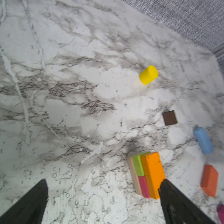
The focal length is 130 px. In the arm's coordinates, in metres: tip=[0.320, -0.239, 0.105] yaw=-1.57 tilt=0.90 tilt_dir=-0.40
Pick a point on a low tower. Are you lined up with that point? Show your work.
Low tower: at (146, 174)
Spot straight below the gripper: (71, 176)
Error right in the picture ≈ 0.105 m
Error up in the picture ≈ 0.000 m
Picture right, in the arm's axes = (cos(yaw), sin(yaw)) = (cos(-1.57), sin(-1.57)) = (0.001, -1.000)
Picture up, in the arm's axes = (-sin(yaw), cos(yaw)) = (1.000, 0.001)
Move = error right · picture right + error up · picture up = 0.105 · (0.001, -1.000) + 0.000 · (1.000, 0.001) = (0.000, -0.105) m
Goal = tip + move = (0.320, -0.239) + (0.000, -0.105) = (0.320, -0.344) m
Length of the move = √(0.000² + (-0.105)²) = 0.105 m
Lined up (within 0.02 m)? 0.105 ≥ 0.02, so no
